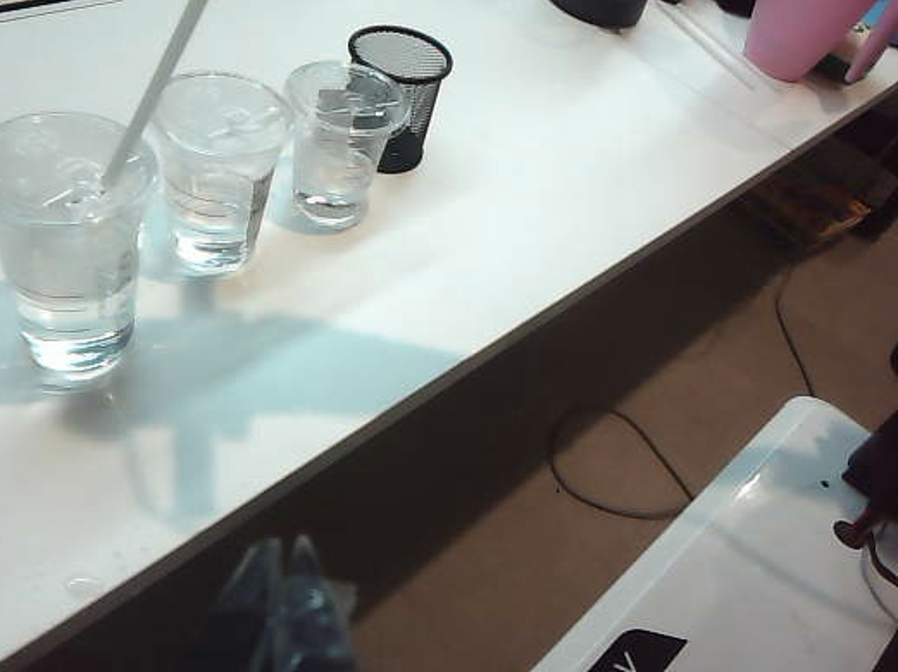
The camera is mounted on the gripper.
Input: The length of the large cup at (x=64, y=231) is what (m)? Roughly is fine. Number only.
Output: 0.15
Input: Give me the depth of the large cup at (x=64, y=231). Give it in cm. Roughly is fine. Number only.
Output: 39
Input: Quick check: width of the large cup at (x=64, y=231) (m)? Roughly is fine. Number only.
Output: 0.08
